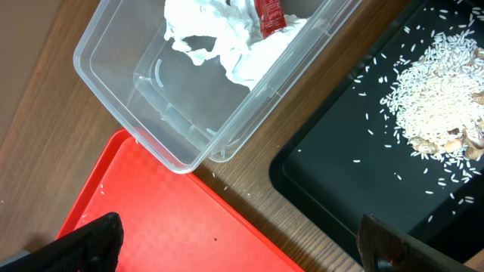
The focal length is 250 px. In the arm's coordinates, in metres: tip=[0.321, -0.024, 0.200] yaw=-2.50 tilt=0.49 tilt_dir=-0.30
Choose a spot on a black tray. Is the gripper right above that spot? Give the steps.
Black tray: pixel (338, 189)
Spot straight below the gripper: (292, 158)
Error right in the picture ≈ 0.052 m
Error up in the picture ≈ -0.033 m
Picture right, in the arm's axes = (cos(yaw), sin(yaw)) = (cos(-2.50), sin(-2.50)) = (-0.801, -0.598)
Picture up, in the arm's axes = (-sin(yaw), cos(yaw)) = (0.598, -0.801)
Move = error right × picture right + error up × picture up = 0.052 × (-0.801, -0.598) + (-0.033) × (0.598, -0.801) = (-0.061, -0.005) m
Goal = tip + move = (0.321, -0.024) + (-0.061, -0.005) = (0.260, -0.029) m
Length of the move = √((-0.061)² + (-0.005)²) = 0.061 m
Lined up (within 0.02 m)? 0.061 ≥ 0.02, so no
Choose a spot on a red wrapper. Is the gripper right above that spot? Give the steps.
Red wrapper: pixel (276, 13)
Spot straight below the gripper: (292, 158)
Error right in the picture ≈ -0.014 m
Error up in the picture ≈ 0.154 m
Picture right, in the arm's axes = (cos(yaw), sin(yaw)) = (cos(-2.50), sin(-2.50)) = (-0.801, -0.598)
Picture up, in the arm's axes = (-sin(yaw), cos(yaw)) = (0.598, -0.801)
Move = error right × picture right + error up × picture up = -0.014 × (-0.801, -0.598) + 0.154 × (0.598, -0.801) = (0.103, -0.115) m
Goal = tip + move = (0.321, -0.024) + (0.103, -0.115) = (0.424, -0.139) m
Length of the move = √(0.103² + (-0.115)²) = 0.154 m
Lined up (within 0.02 m)? 0.154 ≥ 0.02, so no
